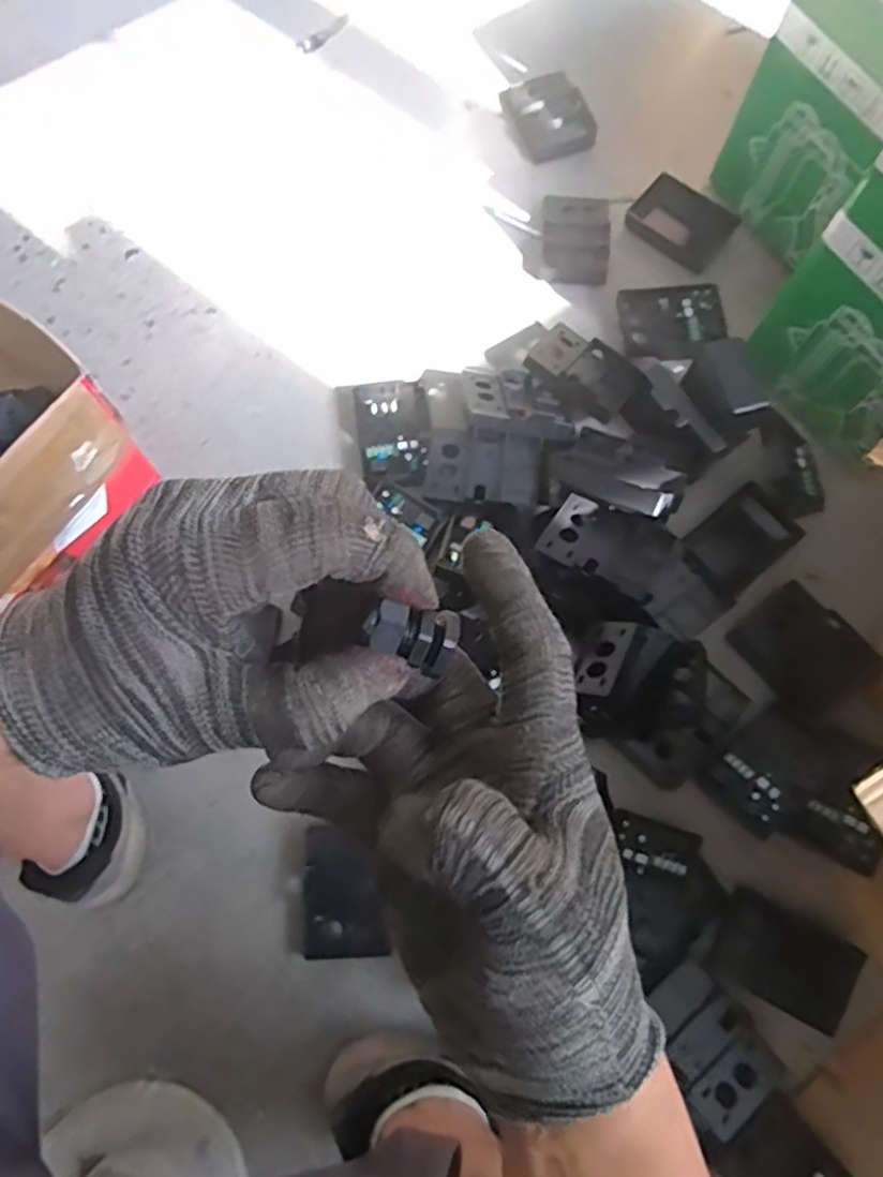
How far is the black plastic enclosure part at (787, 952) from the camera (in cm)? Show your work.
Opposite edges: (718, 925), (852, 996)
Physical span: about 15.0 cm
Span in the image = sqrt((852 - 718)^2 + (996 - 925)^2) = 152 px
Focal length: about 720 px
Distance from the camera = focal length * physical span / span in the image = 720 * 15.0 / 152 = 71.1 cm
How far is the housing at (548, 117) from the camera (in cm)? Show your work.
Opposite edges: (533, 77), (565, 158)
Physical span: about 11.9 cm
Span in the image = sqrt((565 - 533)^2 + (158 - 77)^2) = 87 px
Distance from the camera = focal length * physical span / span in the image = 720 * 11.9 / 87 = 98.5 cm
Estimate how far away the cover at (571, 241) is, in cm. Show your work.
Opposite edges: (566, 196), (566, 285)
Physical span: about 11.5 cm
Span in the image = 285 - 196 = 89 px
Distance from the camera = focal length * physical span / span in the image = 720 * 11.5 / 89 = 93.0 cm
